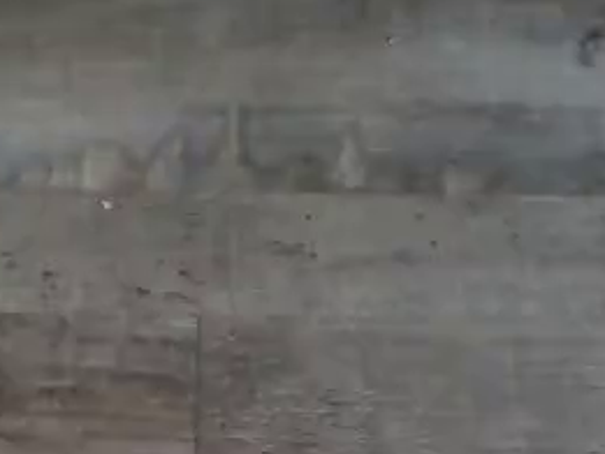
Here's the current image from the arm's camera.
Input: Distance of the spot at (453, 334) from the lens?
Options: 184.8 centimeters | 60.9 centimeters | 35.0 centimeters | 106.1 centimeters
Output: 60.9 centimeters
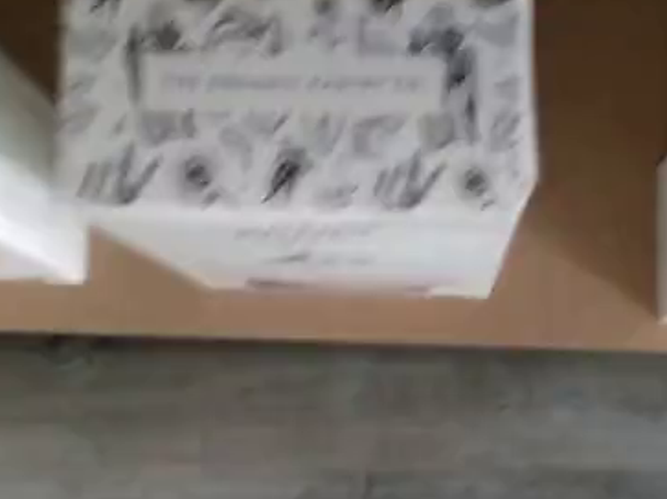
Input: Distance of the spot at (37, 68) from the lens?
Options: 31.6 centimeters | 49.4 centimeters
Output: 49.4 centimeters
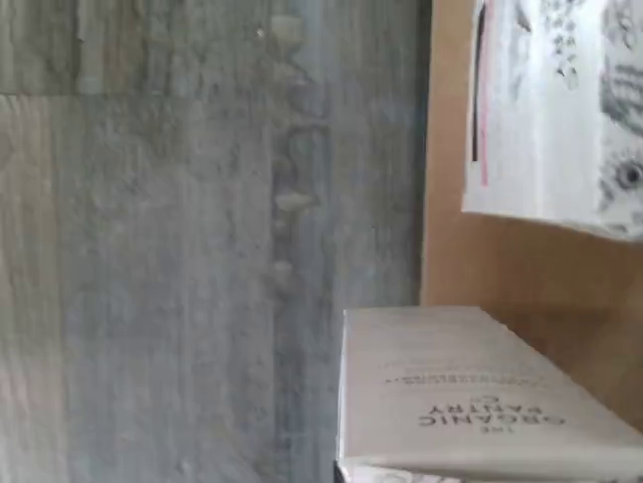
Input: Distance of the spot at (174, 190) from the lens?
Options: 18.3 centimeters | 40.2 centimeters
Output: 40.2 centimeters
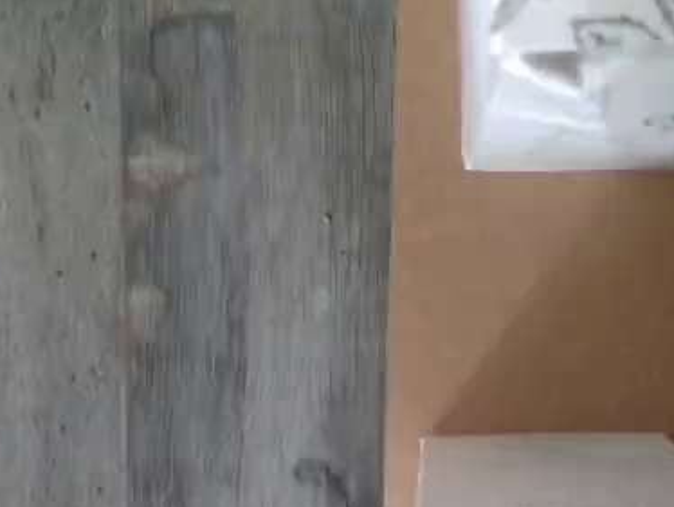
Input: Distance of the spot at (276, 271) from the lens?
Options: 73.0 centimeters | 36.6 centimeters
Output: 36.6 centimeters
